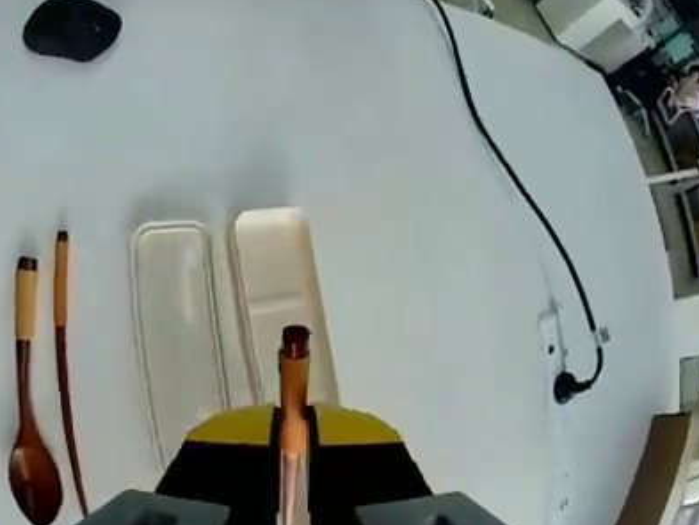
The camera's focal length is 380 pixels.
What distance is there between the point at (436, 218) and the point at (340, 159)?
Options: 6.8 cm | 10.2 cm | 22.5 cm | 15.1 cm

10.2 cm

Give me the depth of the point at (360, 312).
Options: 18.8 cm | 28.1 cm

28.1 cm

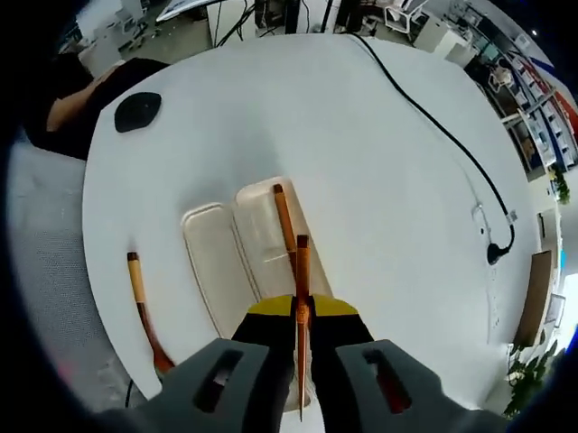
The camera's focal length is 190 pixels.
What distance is there between the point at (340, 63) and the point at (442, 279)?
Options: 68.7 cm | 36.0 cm

36.0 cm

Give me the depth of the point at (340, 63).
Options: 14.6 cm | 24.9 cm

24.9 cm

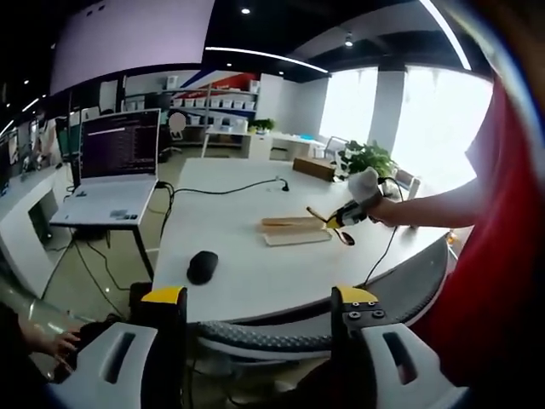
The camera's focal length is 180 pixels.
What distance is there between the point at (173, 131) and the point at (369, 72)?
Options: 739.5 cm | 312.0 cm | 480.3 cm

480.3 cm

Give me the depth of the point at (173, 131).
Options: 395.3 cm | 197.6 cm

395.3 cm

